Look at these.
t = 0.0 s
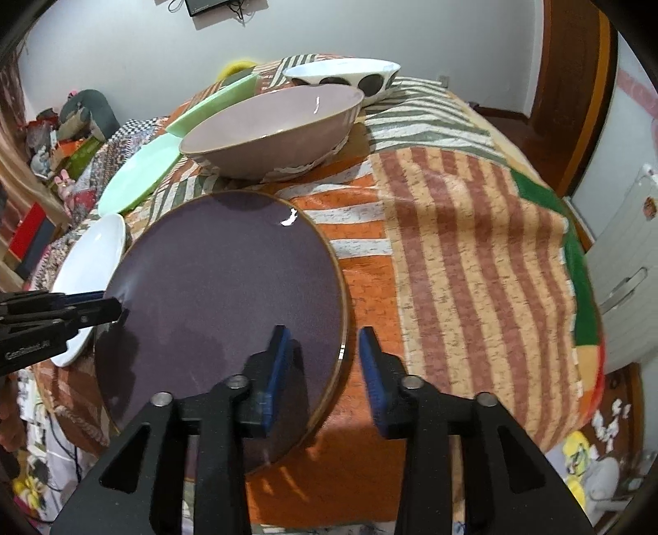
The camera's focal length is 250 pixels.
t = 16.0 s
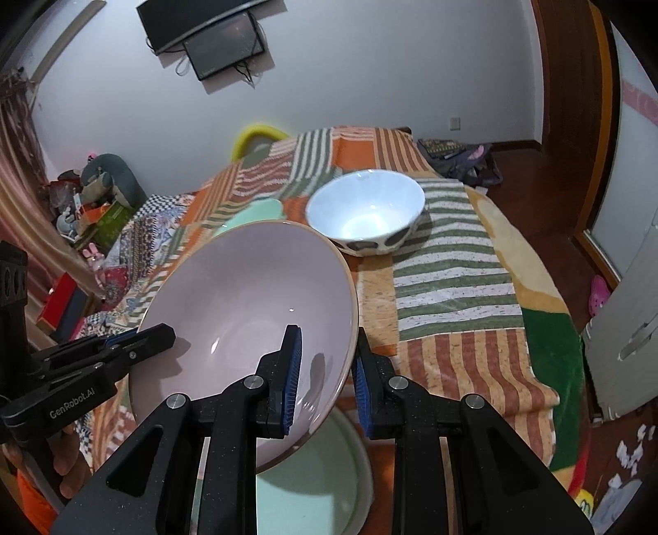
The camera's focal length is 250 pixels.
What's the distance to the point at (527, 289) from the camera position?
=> ~20.7 cm.
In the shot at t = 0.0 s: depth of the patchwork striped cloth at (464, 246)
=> ~14.0 cm.
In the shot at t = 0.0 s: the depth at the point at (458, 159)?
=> ~15.8 cm.
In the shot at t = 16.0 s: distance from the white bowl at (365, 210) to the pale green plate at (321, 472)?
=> ~30.8 cm.
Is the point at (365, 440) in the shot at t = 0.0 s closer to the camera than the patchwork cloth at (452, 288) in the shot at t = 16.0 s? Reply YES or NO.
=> YES.
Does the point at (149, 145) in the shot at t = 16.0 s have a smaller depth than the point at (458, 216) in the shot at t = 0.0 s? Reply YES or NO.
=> NO.
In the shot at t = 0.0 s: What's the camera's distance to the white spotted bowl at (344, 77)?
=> ~19.5 cm.
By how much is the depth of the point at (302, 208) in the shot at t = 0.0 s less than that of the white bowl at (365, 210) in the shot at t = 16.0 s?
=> 17.7 cm.
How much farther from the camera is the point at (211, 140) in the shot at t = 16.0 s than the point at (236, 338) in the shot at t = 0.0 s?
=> 113.4 cm.
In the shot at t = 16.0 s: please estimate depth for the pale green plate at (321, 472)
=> ~15.4 cm.
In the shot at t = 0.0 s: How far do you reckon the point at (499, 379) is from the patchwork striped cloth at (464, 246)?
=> ~8.3 cm.
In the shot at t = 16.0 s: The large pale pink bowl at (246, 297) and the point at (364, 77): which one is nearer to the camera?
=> The large pale pink bowl at (246, 297).
